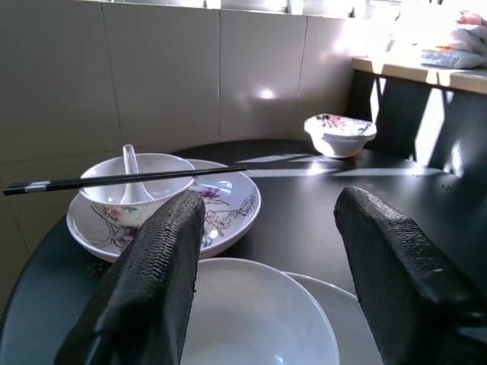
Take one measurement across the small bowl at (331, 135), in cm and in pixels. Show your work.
True span ≈ 11.0 cm
Opposite edges: (307, 131), (366, 142)
Apparent span = √((366 - 307)² + (142 - 131)²) = 60 px
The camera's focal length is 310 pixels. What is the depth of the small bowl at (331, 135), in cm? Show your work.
Depth = focal length · true span / apparent span = 310 · 11.0 / 60 = 56.8 cm
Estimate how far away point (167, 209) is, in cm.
8.3
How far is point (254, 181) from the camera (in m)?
0.488
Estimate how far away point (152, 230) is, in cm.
7.1
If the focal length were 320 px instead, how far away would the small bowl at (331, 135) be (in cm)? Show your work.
Depth = focal length · true span / apparent span = 320 · 11.0 / 60 = 58.7 cm
